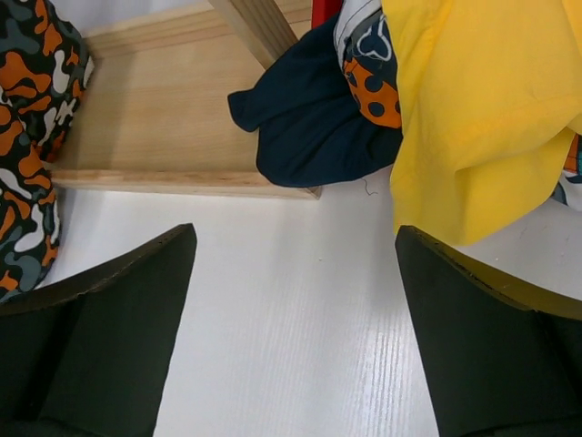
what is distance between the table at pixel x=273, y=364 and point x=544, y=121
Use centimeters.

Close to 30.8 centimeters.

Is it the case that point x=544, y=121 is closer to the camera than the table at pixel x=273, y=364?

Yep.

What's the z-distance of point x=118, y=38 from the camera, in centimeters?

51.8 centimeters or so.

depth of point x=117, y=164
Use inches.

It's about 20.0 inches away.

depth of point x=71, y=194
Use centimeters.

Maybe 54.8 centimeters.

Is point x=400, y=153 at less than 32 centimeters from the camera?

Yep.

